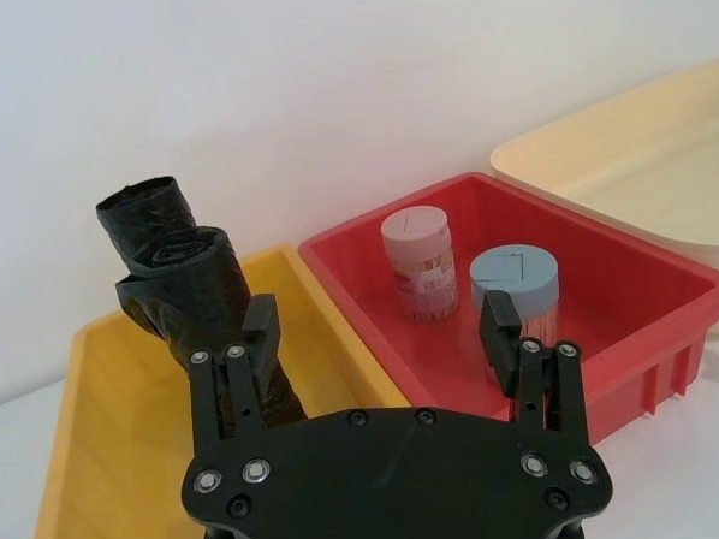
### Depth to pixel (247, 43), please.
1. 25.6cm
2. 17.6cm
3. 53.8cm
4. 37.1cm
4

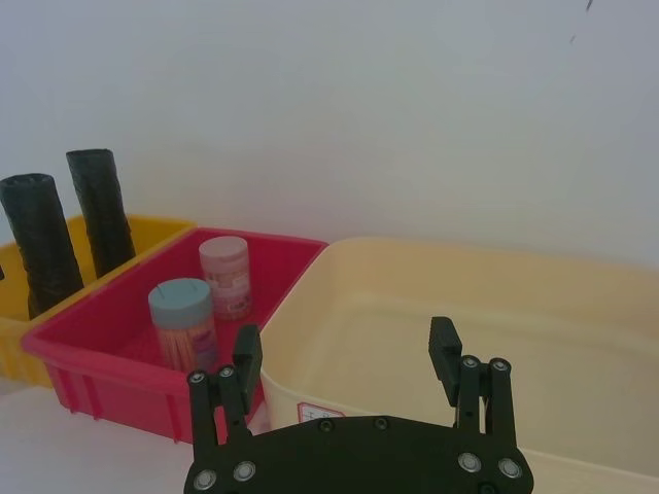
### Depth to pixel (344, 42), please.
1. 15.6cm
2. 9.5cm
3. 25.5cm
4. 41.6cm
4

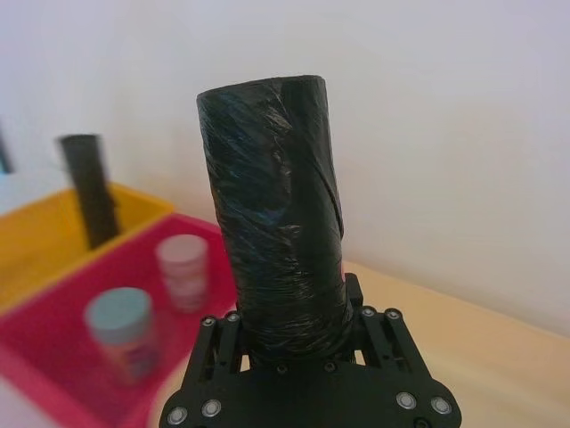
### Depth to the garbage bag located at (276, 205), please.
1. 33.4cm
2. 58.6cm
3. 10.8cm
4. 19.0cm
3

